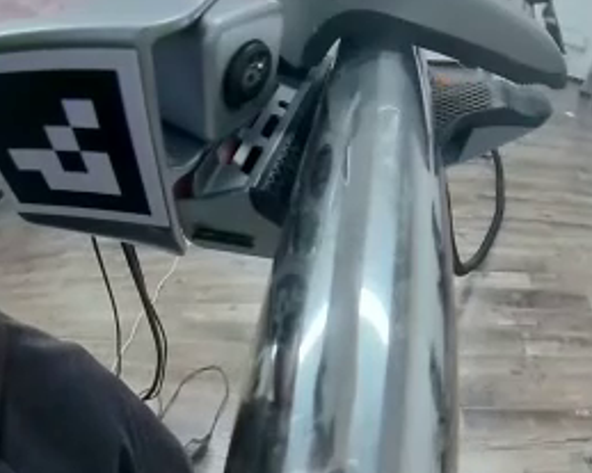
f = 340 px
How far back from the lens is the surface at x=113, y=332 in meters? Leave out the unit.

1.317

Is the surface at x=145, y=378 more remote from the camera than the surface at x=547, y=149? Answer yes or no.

No

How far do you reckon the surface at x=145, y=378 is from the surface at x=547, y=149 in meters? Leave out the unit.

2.666

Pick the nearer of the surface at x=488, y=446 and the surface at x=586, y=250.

surface at x=488, y=446

